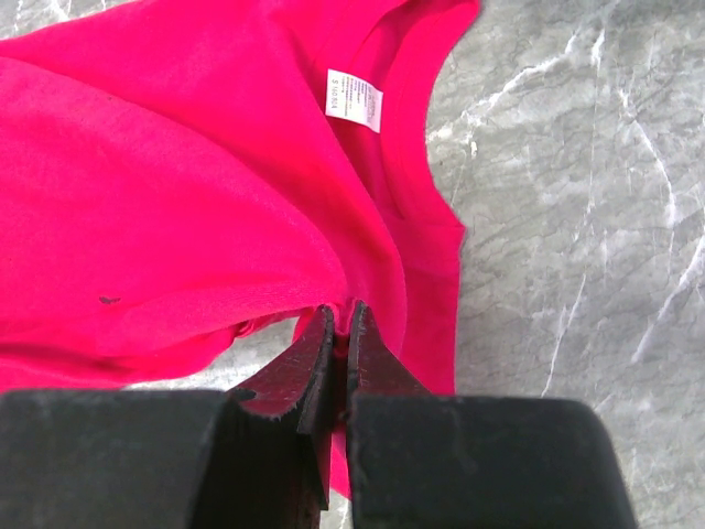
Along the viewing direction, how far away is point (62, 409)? 3.3 centimeters
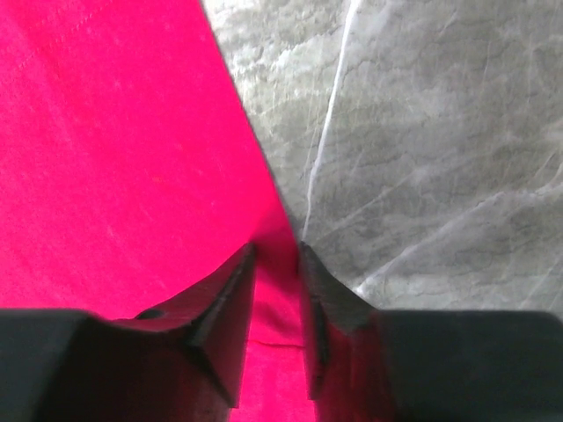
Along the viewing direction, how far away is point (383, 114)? 13.1 centimeters
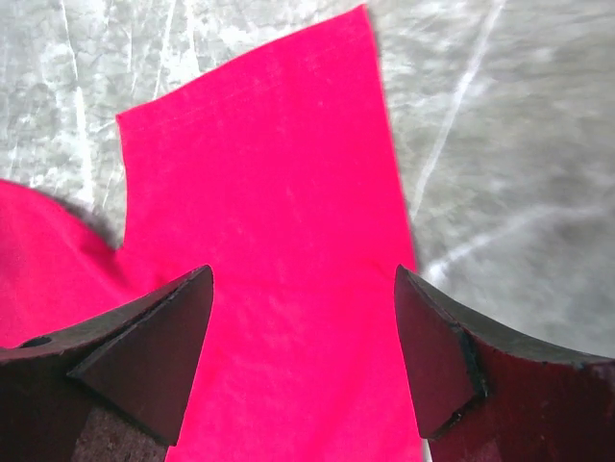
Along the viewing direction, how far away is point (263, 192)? 26.1 centimeters
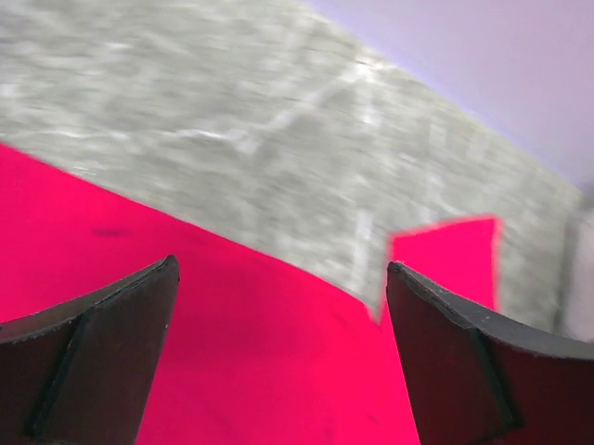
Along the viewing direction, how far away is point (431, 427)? 10.0 centimeters
